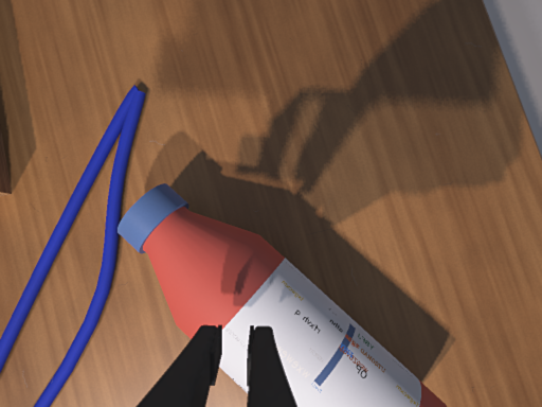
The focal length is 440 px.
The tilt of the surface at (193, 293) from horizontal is 28°.
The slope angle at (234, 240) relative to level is 54°.
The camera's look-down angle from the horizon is 84°.
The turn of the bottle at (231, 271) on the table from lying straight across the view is 42°.
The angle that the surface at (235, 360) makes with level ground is 37°.
